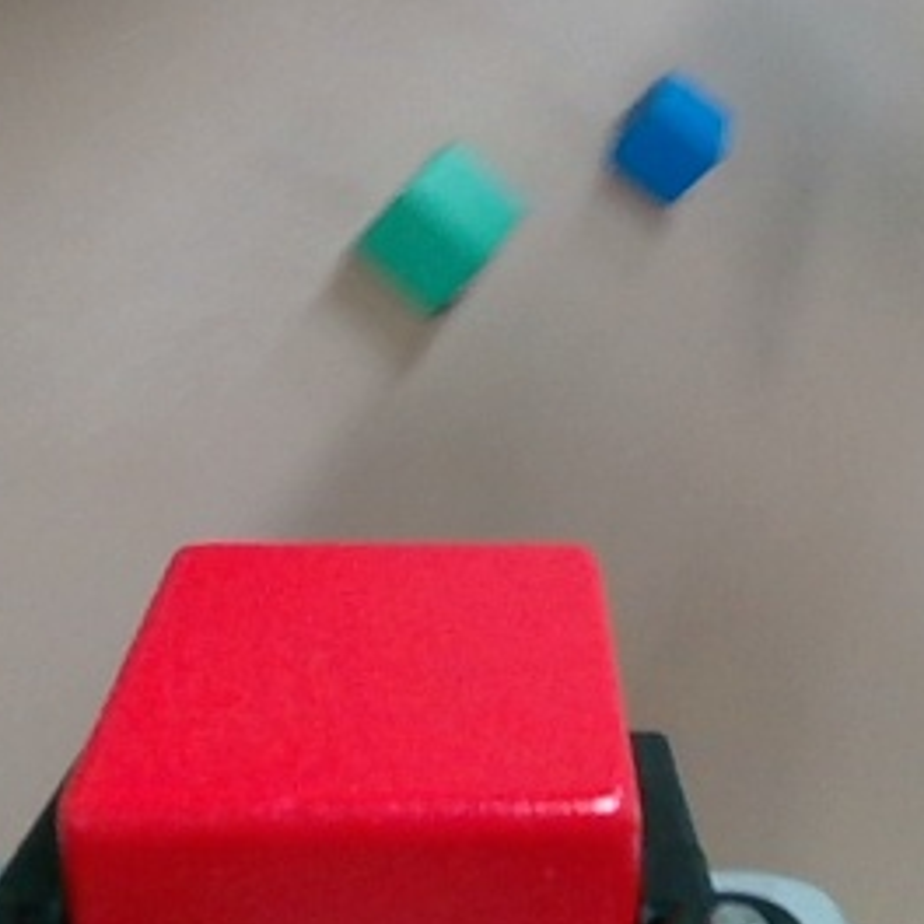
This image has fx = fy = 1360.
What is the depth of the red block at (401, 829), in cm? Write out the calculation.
Real size ≈ 4.8 cm
Edge pixels: (61, 829), (638, 829)
Size in the image = 638 - 61 = 577 px
Depth = focal length * real size / size in the image = 1360 * 4.8 / 577 = 11.3 cm
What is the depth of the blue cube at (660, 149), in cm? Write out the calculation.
Real size ≈ 6.8 cm
Edge pixels: (629, 181), (710, 99)
Size in the image = sqrt((710 - 629)^2 + (181 - 99)^2) = 115 px
Depth = focal length * real size / size in the image = 1360 * 6.8 / 115 = 80.4 cm
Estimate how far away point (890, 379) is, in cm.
87.3
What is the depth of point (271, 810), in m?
0.112
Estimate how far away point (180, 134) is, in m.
0.603
